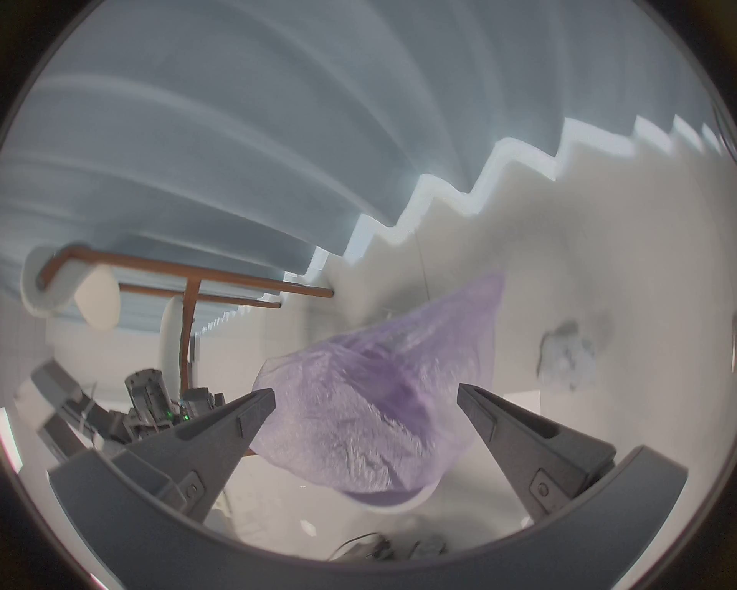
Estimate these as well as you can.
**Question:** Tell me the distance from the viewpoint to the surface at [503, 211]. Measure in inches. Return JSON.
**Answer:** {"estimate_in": 14.0}

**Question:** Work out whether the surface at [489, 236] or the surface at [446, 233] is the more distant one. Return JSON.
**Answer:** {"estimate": "surface at [446, 233]"}

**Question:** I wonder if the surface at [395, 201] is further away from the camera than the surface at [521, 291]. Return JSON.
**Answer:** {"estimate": true}

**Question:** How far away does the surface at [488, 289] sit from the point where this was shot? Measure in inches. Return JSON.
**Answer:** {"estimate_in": 14.1}

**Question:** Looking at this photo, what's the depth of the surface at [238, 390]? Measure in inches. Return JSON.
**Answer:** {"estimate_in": 42.8}

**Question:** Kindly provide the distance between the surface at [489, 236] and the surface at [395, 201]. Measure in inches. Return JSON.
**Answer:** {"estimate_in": 8.7}

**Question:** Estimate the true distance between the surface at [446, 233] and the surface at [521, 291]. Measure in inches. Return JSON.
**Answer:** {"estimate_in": 8.1}

